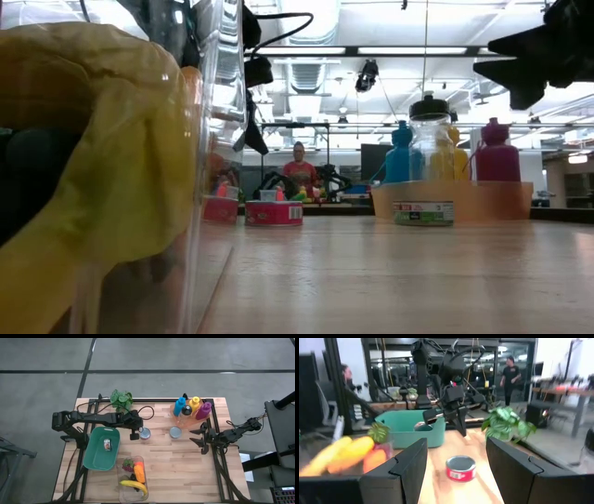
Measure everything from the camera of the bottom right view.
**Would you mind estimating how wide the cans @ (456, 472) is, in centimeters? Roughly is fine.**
8

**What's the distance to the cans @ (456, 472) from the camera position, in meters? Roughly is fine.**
0.39

